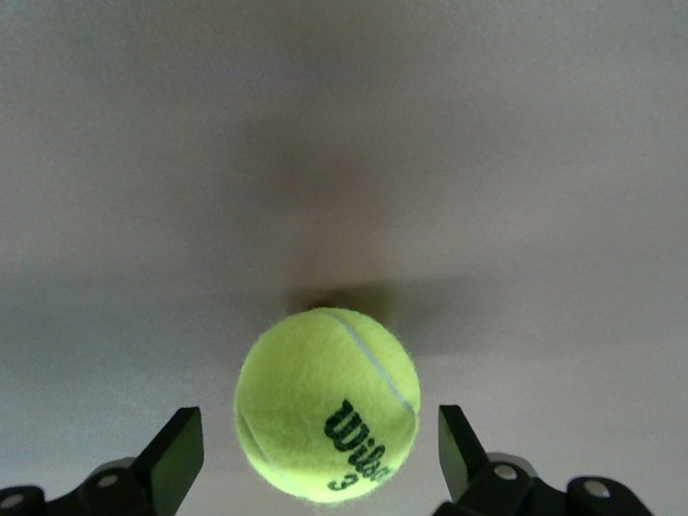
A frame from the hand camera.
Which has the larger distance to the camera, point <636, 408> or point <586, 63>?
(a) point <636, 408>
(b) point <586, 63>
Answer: a
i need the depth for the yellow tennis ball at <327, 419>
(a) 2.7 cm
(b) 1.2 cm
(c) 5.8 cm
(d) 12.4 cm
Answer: d
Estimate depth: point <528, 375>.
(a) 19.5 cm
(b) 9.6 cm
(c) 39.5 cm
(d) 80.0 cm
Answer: a
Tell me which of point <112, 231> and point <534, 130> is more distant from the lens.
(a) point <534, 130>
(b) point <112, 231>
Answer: b
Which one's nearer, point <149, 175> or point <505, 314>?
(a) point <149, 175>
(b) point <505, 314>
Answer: a
